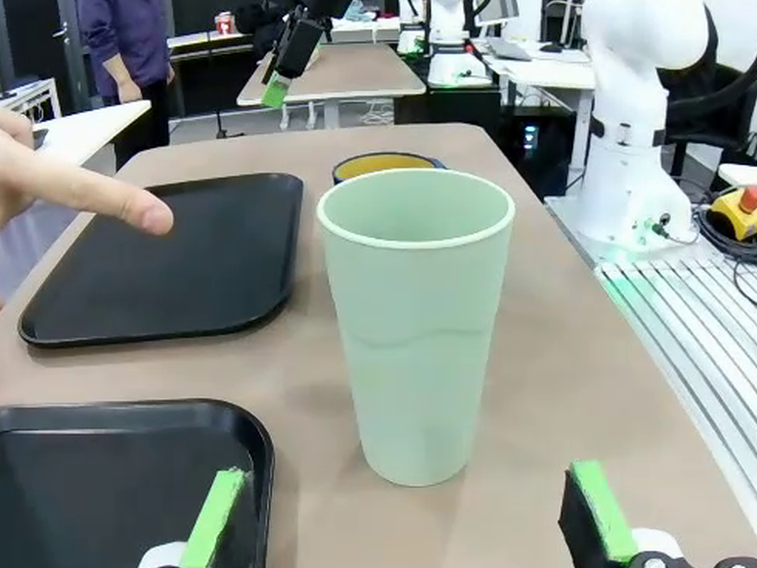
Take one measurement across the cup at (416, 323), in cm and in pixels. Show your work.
Actual size ≈ 17.1 cm
Endpoints: (416, 170), (416, 485)
Size in the image = 485 − 170 = 315 px
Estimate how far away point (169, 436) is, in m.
0.338
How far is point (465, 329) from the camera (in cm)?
24.6
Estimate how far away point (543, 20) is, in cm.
368.4
